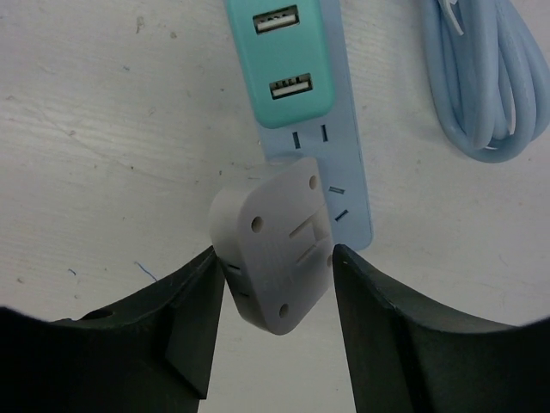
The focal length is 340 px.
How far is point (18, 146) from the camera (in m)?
0.169
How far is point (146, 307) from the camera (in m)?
0.080
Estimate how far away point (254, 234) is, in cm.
12.0
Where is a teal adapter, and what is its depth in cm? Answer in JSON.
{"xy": [279, 36], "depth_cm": 9.5}
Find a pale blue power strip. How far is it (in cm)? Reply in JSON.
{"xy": [327, 138], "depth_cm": 15.3}
